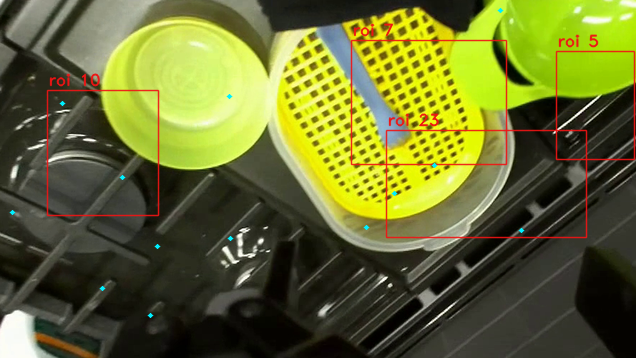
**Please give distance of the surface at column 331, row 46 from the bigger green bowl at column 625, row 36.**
Around 26 cm.

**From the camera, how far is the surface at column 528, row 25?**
About 43 cm.

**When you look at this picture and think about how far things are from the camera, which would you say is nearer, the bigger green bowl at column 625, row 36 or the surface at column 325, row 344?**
The surface at column 325, row 344 is nearer.

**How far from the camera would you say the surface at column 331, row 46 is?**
37 cm or so.

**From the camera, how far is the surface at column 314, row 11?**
Looks like 30 cm.

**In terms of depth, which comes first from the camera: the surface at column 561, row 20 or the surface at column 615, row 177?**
The surface at column 561, row 20 is the nearer one.

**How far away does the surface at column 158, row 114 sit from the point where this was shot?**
I'd estimate 43 cm.

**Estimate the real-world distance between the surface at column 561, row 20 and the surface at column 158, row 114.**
Roughly 34 cm in a straight line.

